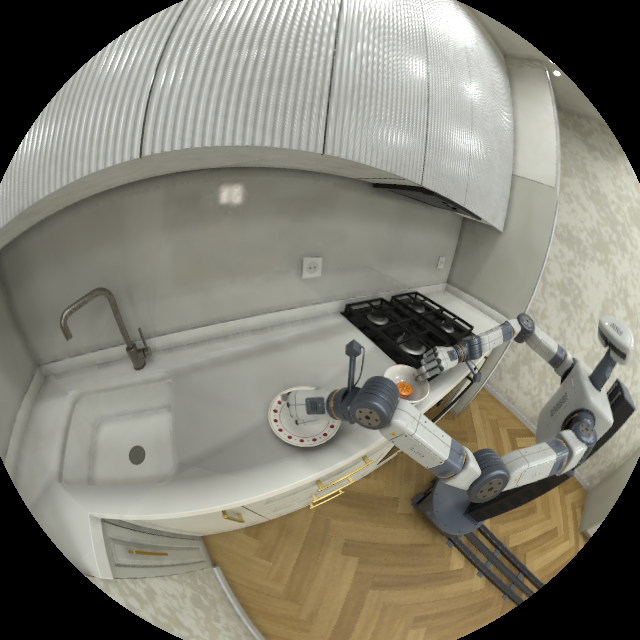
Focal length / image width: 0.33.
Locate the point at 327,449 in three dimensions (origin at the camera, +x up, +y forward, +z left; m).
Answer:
(-0.301, 0.423, -0.017)

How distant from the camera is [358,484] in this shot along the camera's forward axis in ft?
3.357

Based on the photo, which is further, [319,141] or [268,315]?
[268,315]

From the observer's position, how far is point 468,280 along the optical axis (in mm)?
1234

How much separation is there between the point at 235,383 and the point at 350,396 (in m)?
0.375

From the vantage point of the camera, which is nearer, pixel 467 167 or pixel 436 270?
pixel 467 167

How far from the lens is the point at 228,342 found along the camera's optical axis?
0.716m

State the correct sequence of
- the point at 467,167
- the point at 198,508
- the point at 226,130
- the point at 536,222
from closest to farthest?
the point at 226,130
the point at 198,508
the point at 467,167
the point at 536,222

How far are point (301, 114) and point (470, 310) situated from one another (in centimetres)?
143.0

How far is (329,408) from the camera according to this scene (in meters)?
0.351

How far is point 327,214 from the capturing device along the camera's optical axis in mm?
709

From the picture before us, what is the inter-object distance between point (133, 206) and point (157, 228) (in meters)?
0.114

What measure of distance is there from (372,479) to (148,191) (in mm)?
1763

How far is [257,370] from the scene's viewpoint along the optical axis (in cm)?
61.9

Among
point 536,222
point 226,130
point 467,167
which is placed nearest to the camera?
point 226,130

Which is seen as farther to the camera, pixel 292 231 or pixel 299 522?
pixel 299 522

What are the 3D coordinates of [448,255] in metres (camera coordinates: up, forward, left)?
(0.459, 1.250, -0.915)

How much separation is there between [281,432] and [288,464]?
3.20 inches

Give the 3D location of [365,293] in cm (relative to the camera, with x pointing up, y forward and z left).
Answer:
(13.2, 102.0, -22.6)

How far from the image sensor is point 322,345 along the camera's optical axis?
2.476 ft

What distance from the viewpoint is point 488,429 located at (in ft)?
4.229

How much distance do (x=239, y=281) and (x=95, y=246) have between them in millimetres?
540

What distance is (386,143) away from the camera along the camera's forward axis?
1.104ft
